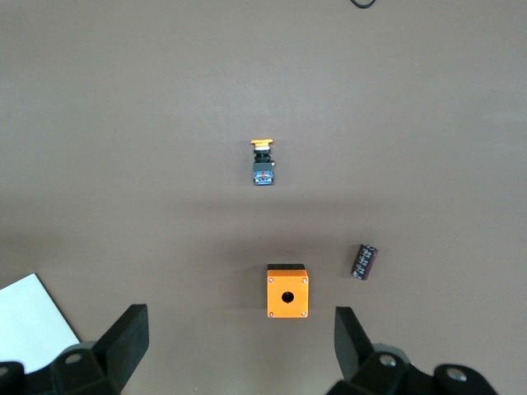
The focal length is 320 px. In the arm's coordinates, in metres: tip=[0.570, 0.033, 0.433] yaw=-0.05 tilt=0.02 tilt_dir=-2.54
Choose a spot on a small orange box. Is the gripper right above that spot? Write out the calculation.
Small orange box: at (288, 280)
Spot straight below the gripper: (261, 201)
Gap right in the image ≈ 0.047 m
Gap up in the image ≈ -0.132 m
Image right, in the arm's axes = (cos(yaw), sin(yaw)) = (cos(-0.05), sin(-0.05)) = (0.999, -0.050)
Image up, in the arm's axes = (-sin(yaw), cos(yaw)) = (0.050, 0.999)
Move = gap right * image right + gap up * image up = 0.047 * (0.999, -0.050) + (-0.132) * (0.050, 0.999) = (0.040, -0.134) m
New position = tip + move = (0.570, 0.033) + (0.040, -0.134) = (0.610, -0.101) m
Distance to move = sqrt(0.040^2 + (-0.134)^2) = 0.140 m
Lined up (within 0.02 m)? 0.140 >= 0.02, so no
